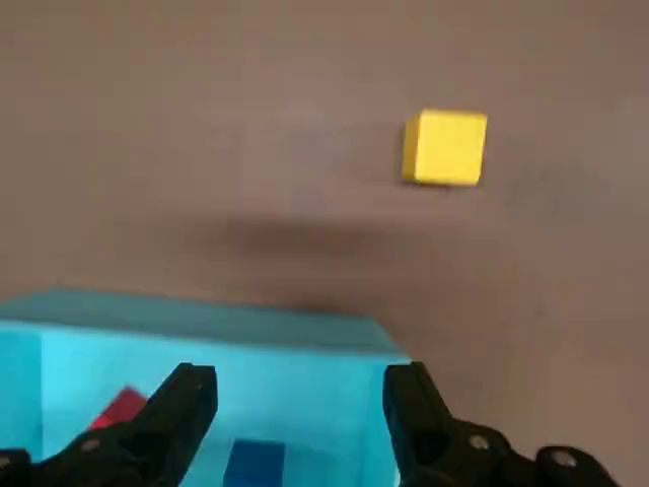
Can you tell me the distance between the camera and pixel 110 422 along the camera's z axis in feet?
1.049

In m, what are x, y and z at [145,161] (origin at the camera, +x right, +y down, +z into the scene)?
(-0.151, -0.071, 0.324)

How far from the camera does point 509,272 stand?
1.165 ft

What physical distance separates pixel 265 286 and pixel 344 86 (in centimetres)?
18.2

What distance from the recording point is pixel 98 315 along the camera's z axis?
0.283 m

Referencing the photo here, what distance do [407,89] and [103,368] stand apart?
0.362 m

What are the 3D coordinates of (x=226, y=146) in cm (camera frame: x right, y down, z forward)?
(-8.4, -8.4, 32.5)

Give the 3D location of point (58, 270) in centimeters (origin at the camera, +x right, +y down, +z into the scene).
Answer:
(-23.3, 2.0, 33.7)

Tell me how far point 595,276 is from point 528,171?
0.119 m

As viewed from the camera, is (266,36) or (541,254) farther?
(541,254)

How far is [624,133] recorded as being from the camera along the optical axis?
1.110ft

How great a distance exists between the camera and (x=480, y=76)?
0.325m

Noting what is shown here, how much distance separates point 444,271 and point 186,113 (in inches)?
10.20

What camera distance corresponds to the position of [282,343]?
26.4 centimetres

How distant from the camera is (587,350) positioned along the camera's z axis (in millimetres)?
372

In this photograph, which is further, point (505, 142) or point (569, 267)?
point (569, 267)

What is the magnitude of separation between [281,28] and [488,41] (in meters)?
0.169

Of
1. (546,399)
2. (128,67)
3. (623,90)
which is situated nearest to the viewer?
(128,67)

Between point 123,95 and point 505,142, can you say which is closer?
point 123,95

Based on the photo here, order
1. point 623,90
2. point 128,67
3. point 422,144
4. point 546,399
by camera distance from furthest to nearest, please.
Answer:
point 546,399, point 623,90, point 128,67, point 422,144

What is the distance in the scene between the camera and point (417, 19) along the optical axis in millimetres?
315

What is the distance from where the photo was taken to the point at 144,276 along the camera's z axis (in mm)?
341

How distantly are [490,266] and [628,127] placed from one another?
16.7 centimetres
